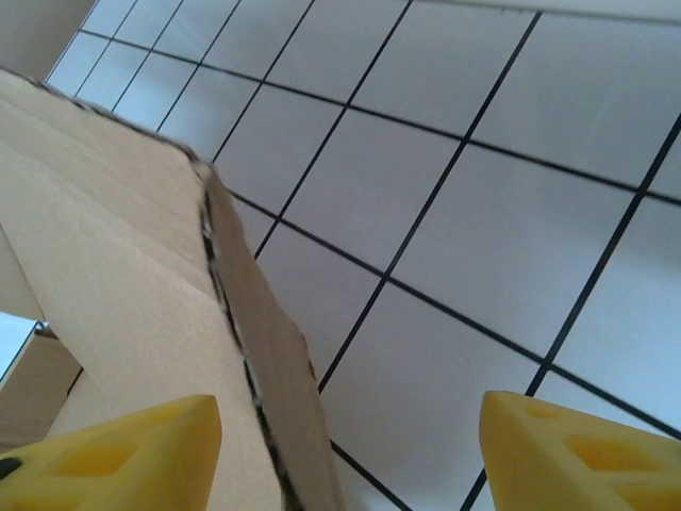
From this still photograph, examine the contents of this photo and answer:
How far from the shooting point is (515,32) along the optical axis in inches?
10.70

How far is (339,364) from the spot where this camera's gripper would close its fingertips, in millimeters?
165

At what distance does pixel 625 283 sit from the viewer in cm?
20.2

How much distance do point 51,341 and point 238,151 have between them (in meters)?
0.214

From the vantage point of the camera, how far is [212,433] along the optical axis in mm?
90

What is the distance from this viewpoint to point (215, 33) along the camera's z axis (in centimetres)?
42.8

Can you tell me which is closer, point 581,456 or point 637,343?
point 581,456

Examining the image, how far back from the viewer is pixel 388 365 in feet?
0.793

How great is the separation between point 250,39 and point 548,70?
27.3 cm

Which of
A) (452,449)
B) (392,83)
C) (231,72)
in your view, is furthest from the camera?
(231,72)

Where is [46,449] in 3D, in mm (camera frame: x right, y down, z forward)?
(-47, 31, 67)

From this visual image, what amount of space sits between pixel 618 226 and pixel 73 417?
0.412 meters

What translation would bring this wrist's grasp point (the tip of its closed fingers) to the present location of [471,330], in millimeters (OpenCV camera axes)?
(69, 4, 134)

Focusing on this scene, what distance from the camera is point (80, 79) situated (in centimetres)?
53.4

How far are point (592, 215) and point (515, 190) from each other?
0.042 meters

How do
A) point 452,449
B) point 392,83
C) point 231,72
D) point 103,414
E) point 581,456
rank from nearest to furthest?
point 581,456 < point 452,449 < point 392,83 < point 103,414 < point 231,72

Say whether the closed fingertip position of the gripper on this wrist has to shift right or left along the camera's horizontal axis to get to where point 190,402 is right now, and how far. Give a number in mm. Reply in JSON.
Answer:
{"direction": "left", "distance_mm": 32}

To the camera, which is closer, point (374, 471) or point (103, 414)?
point (374, 471)

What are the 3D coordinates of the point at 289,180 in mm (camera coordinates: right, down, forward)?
(-38, -60, 319)

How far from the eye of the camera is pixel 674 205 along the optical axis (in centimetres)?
20.3

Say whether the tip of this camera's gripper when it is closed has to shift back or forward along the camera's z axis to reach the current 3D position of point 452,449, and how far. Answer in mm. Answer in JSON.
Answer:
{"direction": "forward", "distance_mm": 120}

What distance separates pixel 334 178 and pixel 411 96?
0.078m

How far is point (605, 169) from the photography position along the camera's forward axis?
0.222 m

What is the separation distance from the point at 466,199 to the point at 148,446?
0.223 m

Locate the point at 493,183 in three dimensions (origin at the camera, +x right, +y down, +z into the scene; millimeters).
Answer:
(90, -45, 248)

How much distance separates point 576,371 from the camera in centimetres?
20.0

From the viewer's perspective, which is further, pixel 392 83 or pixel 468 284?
pixel 392 83
